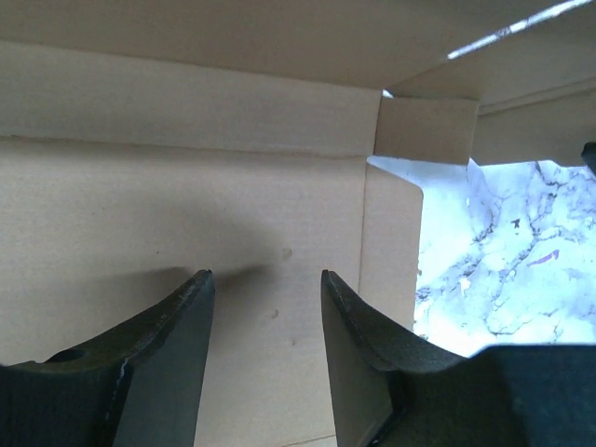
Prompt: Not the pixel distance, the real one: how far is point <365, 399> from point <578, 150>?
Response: Around 14.4 cm.

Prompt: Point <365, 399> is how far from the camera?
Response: Around 7.1 cm.

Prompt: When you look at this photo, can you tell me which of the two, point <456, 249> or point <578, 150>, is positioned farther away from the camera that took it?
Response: Point <456, 249>.

